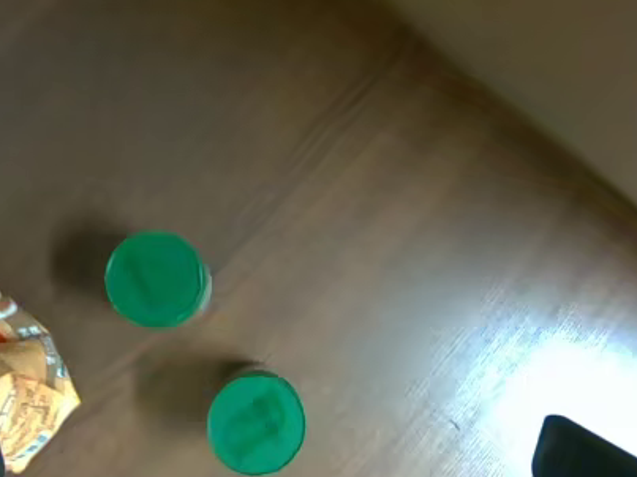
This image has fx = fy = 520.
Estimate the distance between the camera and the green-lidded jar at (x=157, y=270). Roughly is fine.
346 mm
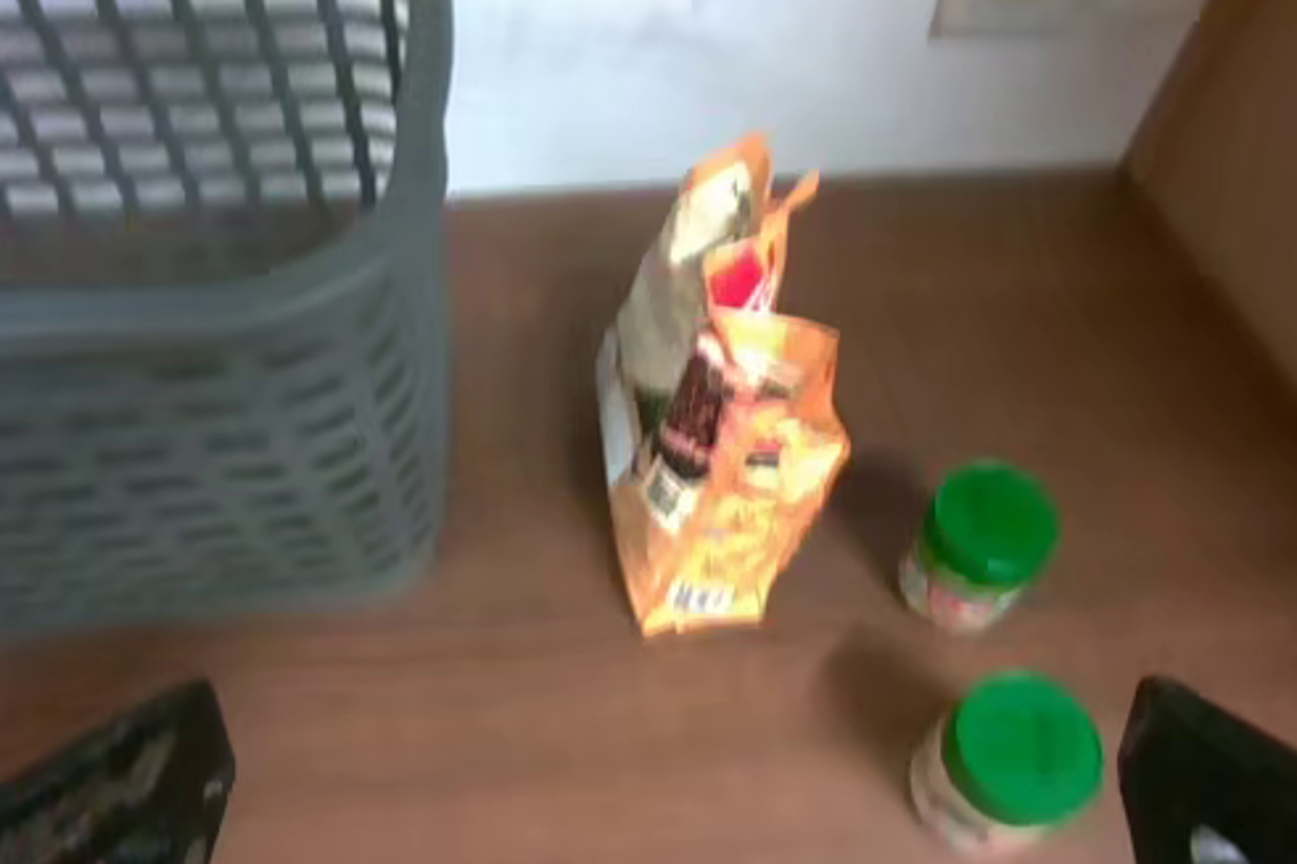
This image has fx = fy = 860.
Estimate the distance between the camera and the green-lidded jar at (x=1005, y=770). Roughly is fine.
371 mm
